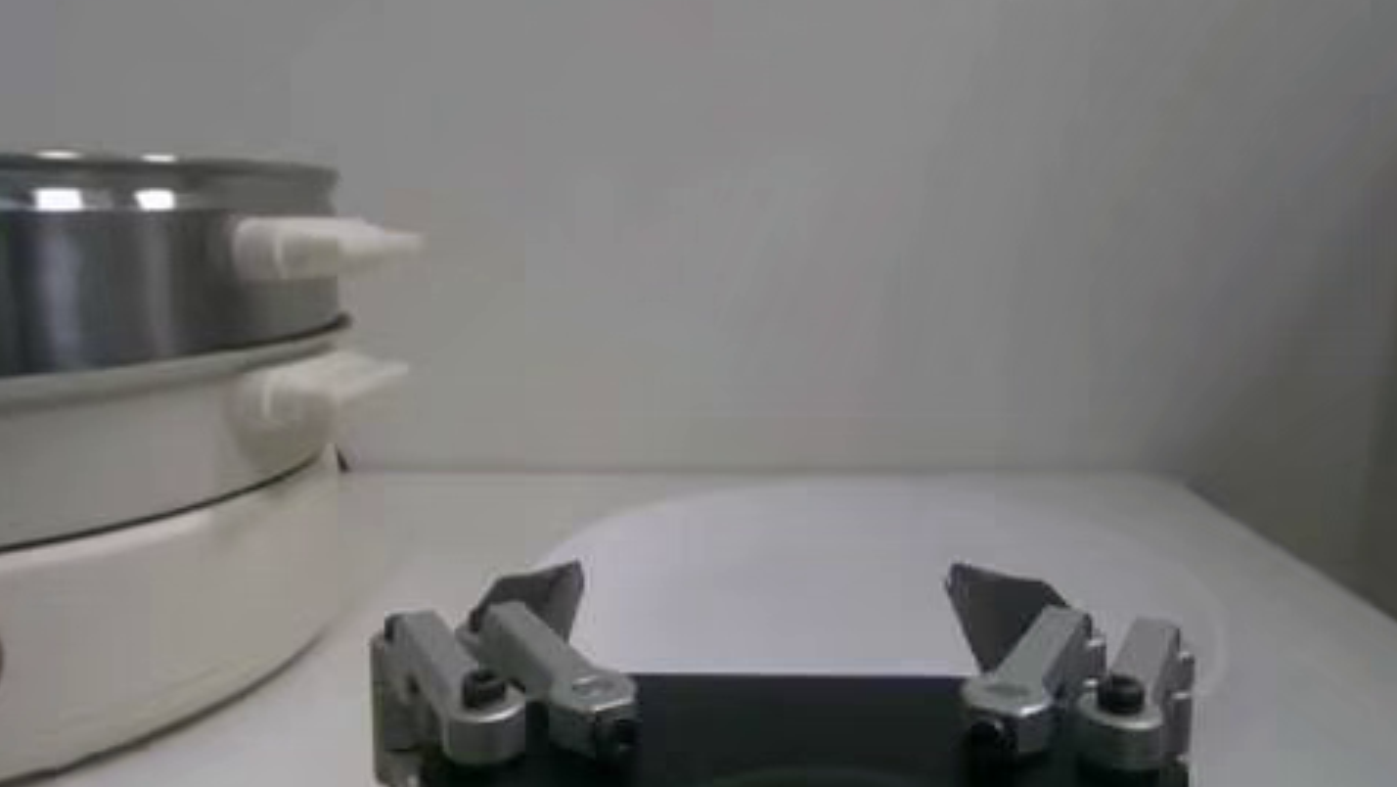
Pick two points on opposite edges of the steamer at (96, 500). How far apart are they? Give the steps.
Real size ≈ 21.6 cm
Opposite edges: (96, 154), (96, 756)
Size in the image = 756 - 154 = 602 px
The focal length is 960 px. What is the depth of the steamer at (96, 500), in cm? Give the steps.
Distance = focal length * real size / size in the image = 960 * 21.6 / 602 = 34.4 cm
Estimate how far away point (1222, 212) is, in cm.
72.9
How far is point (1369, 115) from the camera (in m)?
0.716
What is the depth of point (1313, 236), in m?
0.733
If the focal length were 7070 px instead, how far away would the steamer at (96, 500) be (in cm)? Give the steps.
Distance = focal length * real size / size in the image = 7070 * 21.6 / 602 = 253.7 cm
